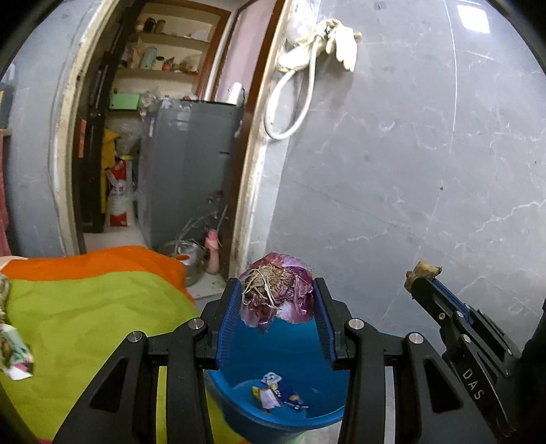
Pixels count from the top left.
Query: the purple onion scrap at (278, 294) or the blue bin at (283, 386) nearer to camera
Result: Should be the purple onion scrap.
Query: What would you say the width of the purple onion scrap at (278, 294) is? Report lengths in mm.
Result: I'd say 37 millimetres.
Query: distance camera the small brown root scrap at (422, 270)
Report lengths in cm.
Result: 12.9 centimetres.
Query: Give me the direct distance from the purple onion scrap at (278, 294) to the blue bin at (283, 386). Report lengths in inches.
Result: 19.3 inches
